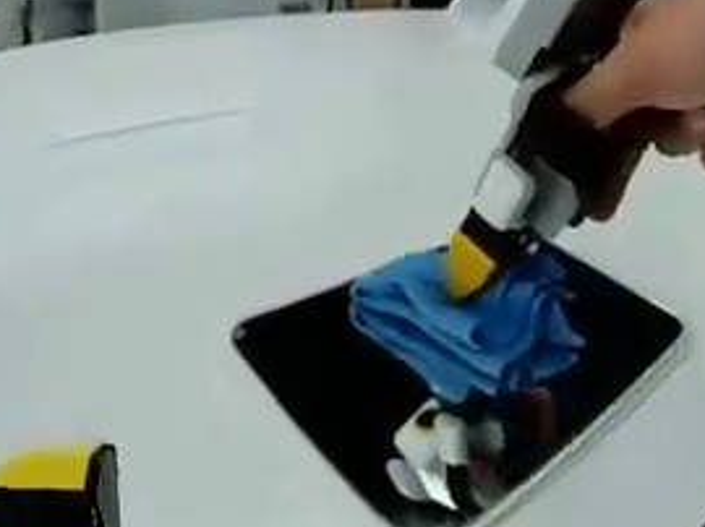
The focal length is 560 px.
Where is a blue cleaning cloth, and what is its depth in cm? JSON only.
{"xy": [505, 340], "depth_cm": 26.6}
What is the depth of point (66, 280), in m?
0.307
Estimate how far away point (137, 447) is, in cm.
21.2
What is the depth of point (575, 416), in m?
0.257
